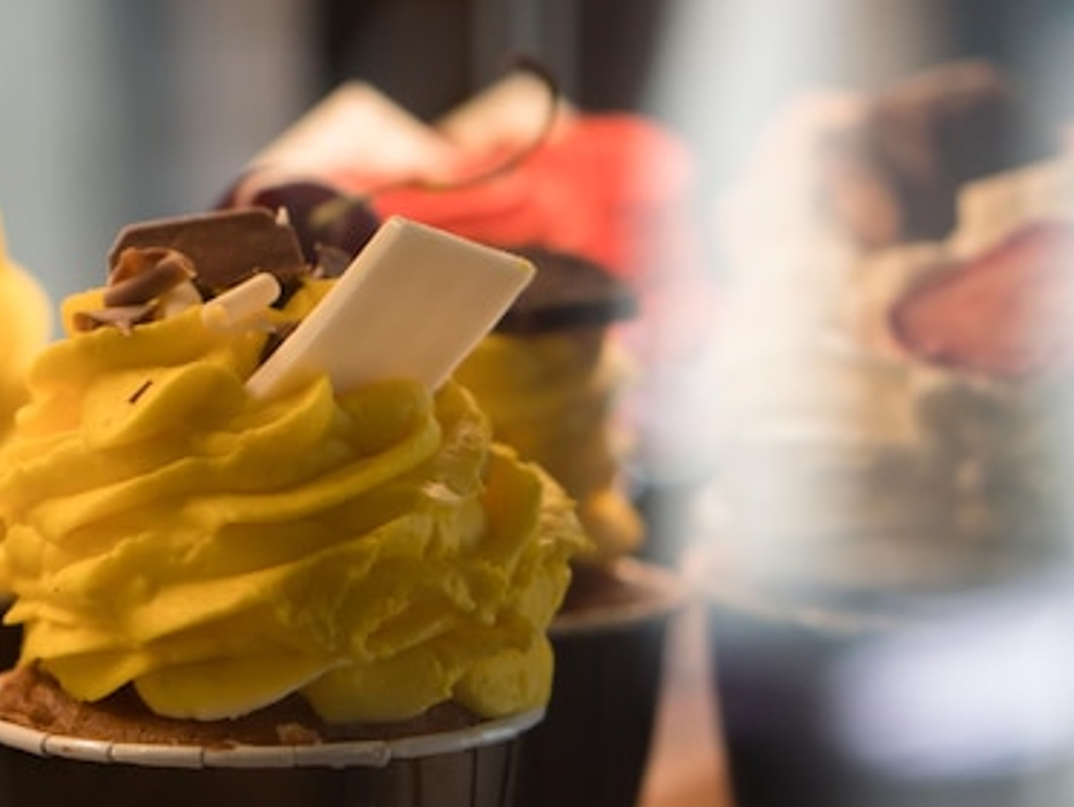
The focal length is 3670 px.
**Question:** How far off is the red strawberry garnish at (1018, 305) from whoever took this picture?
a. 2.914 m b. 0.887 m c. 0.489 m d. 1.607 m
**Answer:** c.

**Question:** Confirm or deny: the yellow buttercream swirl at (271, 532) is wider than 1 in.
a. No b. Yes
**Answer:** b.

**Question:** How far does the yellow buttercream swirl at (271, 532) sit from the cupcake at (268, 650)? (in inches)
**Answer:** 0.5 in.

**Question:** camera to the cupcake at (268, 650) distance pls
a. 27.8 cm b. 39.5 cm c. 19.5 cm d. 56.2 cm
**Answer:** b.

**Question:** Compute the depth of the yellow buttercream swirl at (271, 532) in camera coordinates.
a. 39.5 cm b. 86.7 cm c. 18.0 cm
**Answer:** a.

